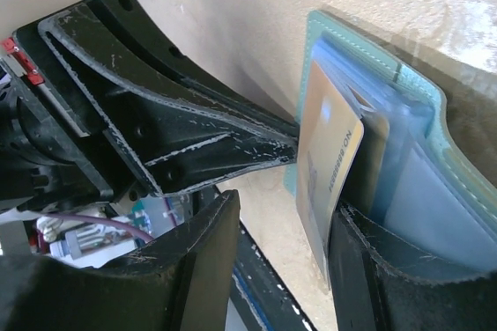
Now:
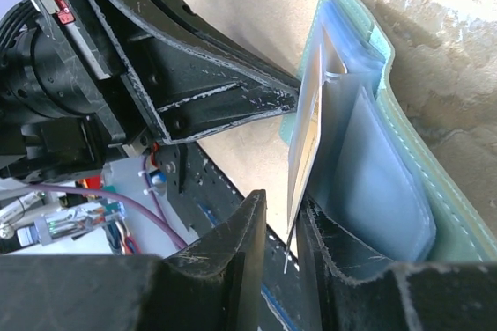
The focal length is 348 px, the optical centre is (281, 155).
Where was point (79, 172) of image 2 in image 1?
[94, 203]
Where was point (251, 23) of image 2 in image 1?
[252, 64]
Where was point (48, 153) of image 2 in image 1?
[64, 186]
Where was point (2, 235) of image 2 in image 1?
[45, 239]
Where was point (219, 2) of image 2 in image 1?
[222, 38]
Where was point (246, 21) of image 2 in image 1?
[247, 61]
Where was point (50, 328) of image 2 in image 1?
on the gripper
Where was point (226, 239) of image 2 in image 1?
on the gripper
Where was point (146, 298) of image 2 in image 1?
on the gripper
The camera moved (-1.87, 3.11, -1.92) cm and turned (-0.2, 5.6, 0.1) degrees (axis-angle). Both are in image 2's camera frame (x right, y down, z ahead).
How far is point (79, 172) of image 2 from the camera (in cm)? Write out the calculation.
Same point in image 1: (94, 203)
Lens distortion: small
Without the rotation = (94, 203) rotated by (0.2, -5.6, -0.1) degrees = (48, 205)
Disparity in y = 205 - 172 = 33 px
Pixels from centre = 205 - 155 = 50 px
Depth = (focal length * move down - pixels from centre * move ahead) / disparity = (348 * 3.11 - 50 * (-1.92)) / 33 = (1082.28 - (-96)) / 33 = 1178.28 / 33 = 35.7 cm
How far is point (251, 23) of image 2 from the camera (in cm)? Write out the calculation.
Same point in image 1: (252, 64)
Lens distortion: small
Without the rotation = (252, 64) rotated by (0.2, -5.6, -0.1) degrees = (217, 62)
Disparity in y = 62 - 23 = 39 px
Pixels from centre = 62 - 155 = -93 px
Depth = (focal length * move down - pixels from centre * move ahead) / disparity = (348 * 3.11 - (-93) * (-1.92)) / 39 = (1082.28 - 178.56) / 39 = 903.72 / 39 = 23.2 cm
